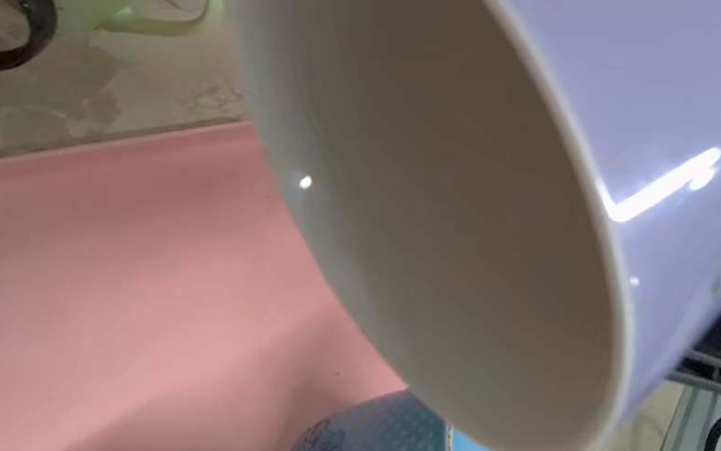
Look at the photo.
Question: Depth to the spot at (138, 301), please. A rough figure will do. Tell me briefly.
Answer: 33 cm or so.

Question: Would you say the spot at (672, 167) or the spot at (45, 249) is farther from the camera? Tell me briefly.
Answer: Farther: the spot at (45, 249)

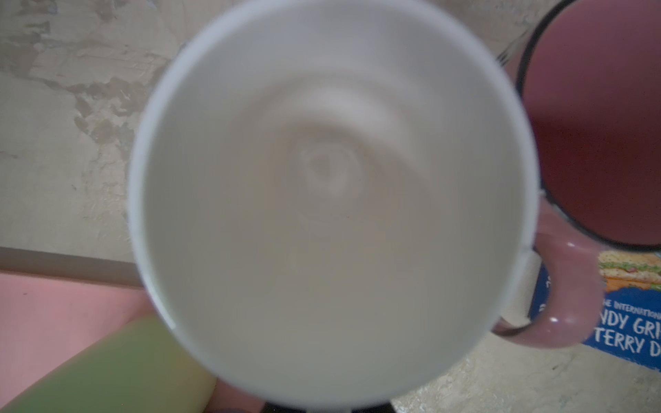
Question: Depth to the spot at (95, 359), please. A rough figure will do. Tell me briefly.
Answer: 12 cm or so.

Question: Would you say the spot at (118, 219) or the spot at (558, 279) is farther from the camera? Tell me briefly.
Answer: Farther: the spot at (118, 219)

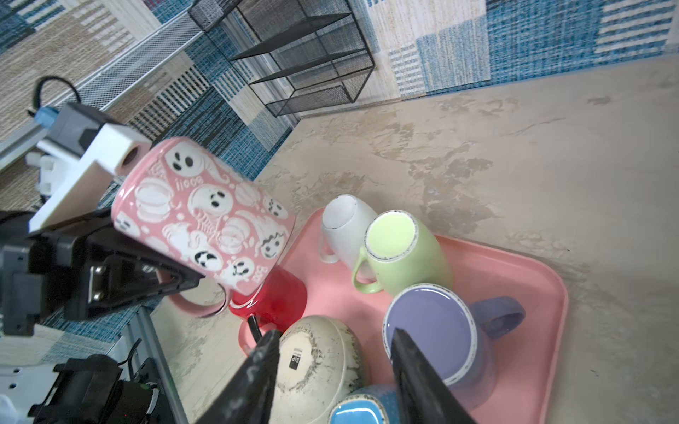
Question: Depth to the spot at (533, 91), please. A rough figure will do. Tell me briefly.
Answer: 39 cm or so.

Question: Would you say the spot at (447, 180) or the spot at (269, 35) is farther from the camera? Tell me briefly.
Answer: Farther: the spot at (269, 35)

